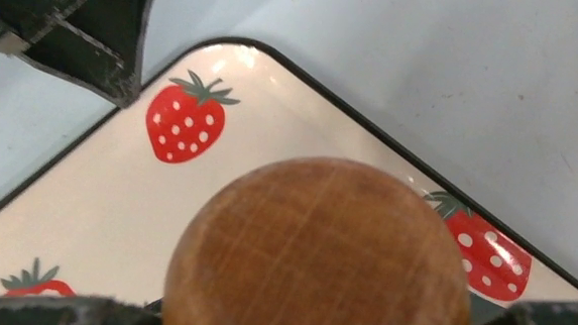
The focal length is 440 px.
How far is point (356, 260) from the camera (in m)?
0.066
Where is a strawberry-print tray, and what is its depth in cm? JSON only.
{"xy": [233, 114], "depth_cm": 27.4}
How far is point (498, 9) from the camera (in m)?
0.349
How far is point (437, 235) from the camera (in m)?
0.073
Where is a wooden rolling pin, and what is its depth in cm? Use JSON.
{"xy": [316, 301], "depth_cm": 6.2}
